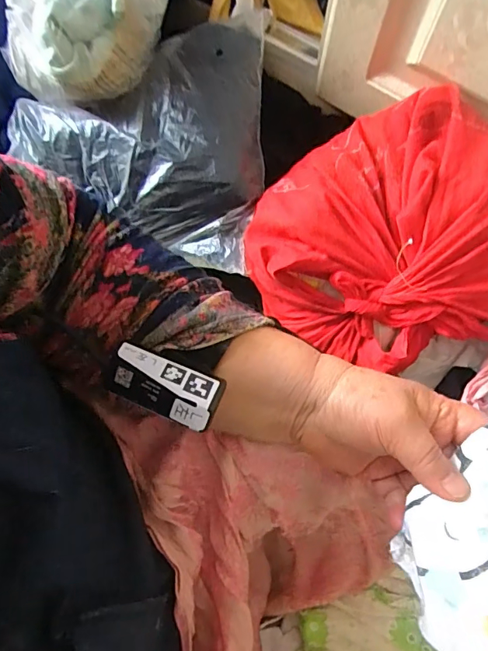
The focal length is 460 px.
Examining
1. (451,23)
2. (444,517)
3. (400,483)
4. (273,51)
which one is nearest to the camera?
(444,517)

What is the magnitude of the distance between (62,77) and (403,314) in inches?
15.49

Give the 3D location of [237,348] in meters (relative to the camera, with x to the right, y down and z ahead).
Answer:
(-0.004, 0.016, 0.297)

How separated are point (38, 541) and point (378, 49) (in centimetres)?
52.0

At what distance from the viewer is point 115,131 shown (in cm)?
47.5

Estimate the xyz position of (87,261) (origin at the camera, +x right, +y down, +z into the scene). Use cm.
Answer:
(-9.6, -3.8, 28.8)

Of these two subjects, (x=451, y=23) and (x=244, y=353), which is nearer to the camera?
(x=244, y=353)

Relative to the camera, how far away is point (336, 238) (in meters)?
0.45

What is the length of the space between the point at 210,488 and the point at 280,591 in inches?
5.35

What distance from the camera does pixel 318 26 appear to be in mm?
562

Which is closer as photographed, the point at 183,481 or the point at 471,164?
the point at 183,481

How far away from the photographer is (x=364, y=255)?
0.45 metres

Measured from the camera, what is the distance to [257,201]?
1.590 ft

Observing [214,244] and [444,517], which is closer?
[444,517]

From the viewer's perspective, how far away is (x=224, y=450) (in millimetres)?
332

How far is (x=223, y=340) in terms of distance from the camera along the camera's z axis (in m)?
0.29

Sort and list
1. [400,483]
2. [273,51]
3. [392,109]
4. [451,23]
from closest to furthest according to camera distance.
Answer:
[400,483] → [451,23] → [392,109] → [273,51]

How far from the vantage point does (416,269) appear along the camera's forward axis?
0.45 meters

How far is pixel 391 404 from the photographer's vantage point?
27.1 centimetres

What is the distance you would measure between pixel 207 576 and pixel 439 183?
40.1 cm

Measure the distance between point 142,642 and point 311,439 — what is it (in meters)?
0.16

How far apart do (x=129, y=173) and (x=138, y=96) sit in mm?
76

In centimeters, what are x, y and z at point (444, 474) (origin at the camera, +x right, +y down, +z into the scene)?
(12.0, 9.0, 26.7)
